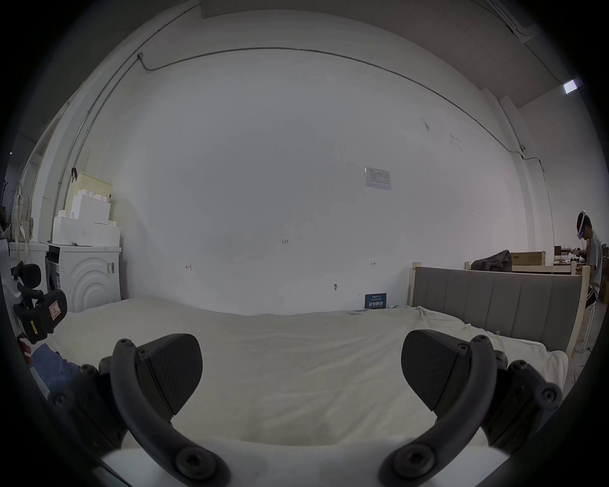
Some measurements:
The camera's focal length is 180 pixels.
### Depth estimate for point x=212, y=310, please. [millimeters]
Roughly 1040 mm.

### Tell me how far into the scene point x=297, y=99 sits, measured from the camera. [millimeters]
Roughly 1194 mm.

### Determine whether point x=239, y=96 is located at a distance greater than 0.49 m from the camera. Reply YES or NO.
YES.

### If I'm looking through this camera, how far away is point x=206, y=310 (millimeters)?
Roughly 991 mm.

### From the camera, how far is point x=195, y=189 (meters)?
Roughly 1.064 m.

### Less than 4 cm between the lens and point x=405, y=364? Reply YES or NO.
NO.

